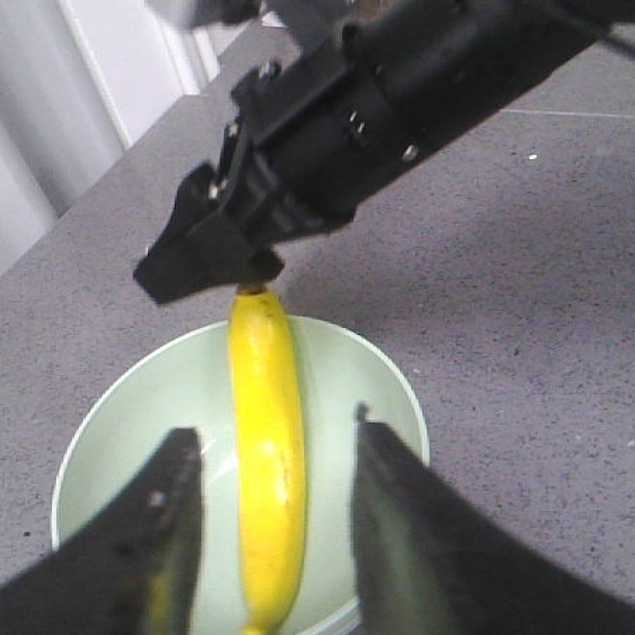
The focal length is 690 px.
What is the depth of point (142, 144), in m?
0.772
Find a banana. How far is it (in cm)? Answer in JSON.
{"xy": [262, 358], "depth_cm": 39.0}
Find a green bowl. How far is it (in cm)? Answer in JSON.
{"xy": [178, 387], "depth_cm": 43.1}
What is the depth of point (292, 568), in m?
0.352
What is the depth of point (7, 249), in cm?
70.6
